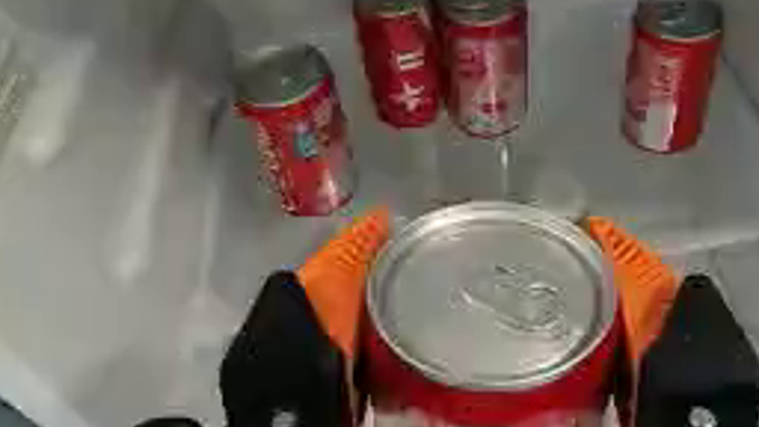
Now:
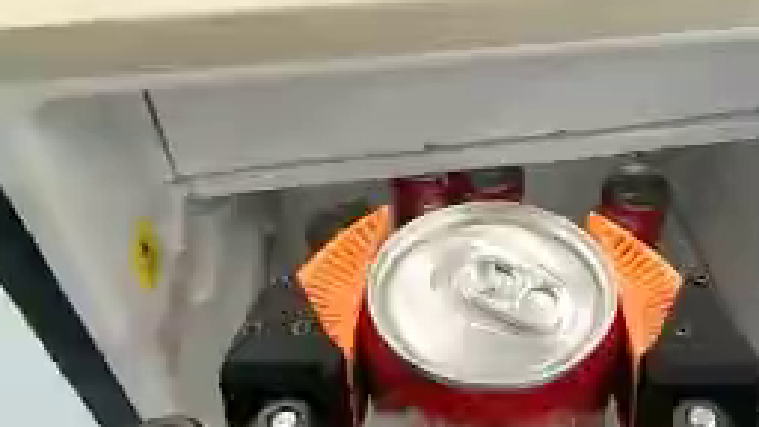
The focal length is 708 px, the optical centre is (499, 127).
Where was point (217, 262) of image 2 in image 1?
[79, 110]
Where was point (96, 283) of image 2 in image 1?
out of view
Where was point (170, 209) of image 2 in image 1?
out of view
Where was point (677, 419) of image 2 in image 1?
on the gripper
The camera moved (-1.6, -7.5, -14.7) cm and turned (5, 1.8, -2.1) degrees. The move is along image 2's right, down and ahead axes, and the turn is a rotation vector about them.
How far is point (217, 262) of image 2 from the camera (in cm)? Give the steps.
Match in image 1: (79, 110)
Lens distortion: small
With the camera's turn undone = (79, 110) rotated by (-5, -1.8, 2.1) degrees = (48, 156)
Parallax in x = 48 - 217 = -169 px
Pixels from centre = 48 - 499 = -451 px
Depth = (focal length * move right - pixels from centre * move ahead) / parallax = (708 * (-1.6) - (-451) * (-14.7)) / (-169) = (-1132.8 - 6629.7) / (-169) = -7762.5 / (-169) = 45.9 cm
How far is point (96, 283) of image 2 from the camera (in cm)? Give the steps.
Match in image 1: out of view, so can't triangulate
Depth ~ 29.5 cm
